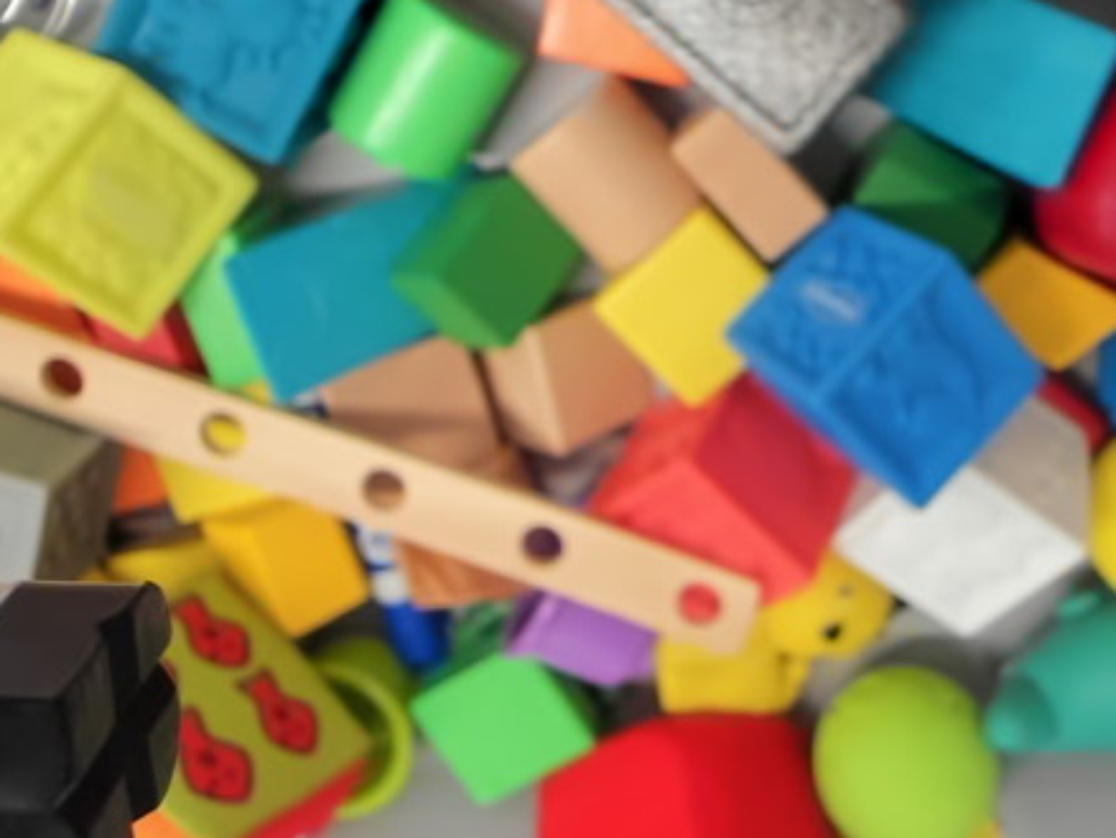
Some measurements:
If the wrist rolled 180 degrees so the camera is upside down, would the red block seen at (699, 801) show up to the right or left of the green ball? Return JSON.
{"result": "right"}
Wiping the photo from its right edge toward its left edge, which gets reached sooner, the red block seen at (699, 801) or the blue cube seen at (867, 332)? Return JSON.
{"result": "the blue cube"}
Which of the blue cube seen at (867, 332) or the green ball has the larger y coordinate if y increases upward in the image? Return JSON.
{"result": "the blue cube"}
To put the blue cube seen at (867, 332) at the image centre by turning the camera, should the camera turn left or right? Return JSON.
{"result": "right"}
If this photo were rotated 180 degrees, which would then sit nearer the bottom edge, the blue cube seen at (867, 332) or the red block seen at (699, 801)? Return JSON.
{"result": "the blue cube"}
